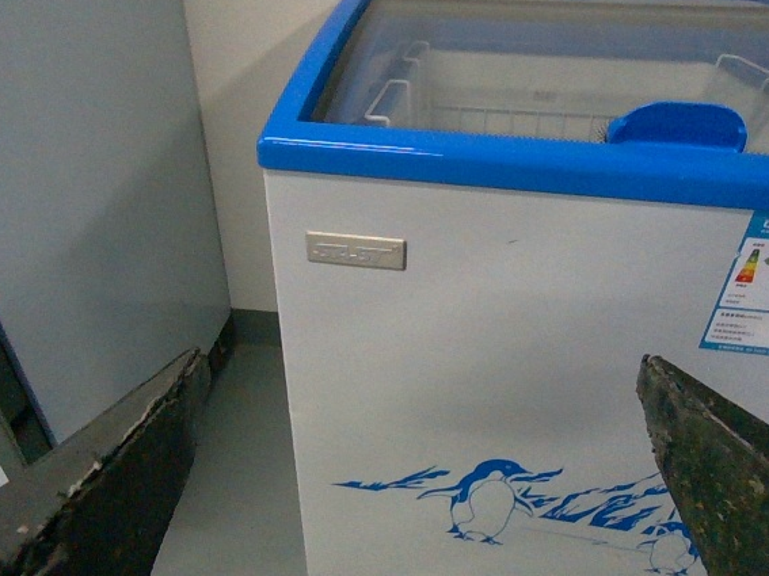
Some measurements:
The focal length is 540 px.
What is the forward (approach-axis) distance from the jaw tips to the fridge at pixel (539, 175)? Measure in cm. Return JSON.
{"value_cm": 23.2}
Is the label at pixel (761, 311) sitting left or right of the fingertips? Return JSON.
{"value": "right"}
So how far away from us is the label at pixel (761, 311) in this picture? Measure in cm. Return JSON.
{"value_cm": 35.7}
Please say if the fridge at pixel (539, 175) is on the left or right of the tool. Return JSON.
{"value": "right"}
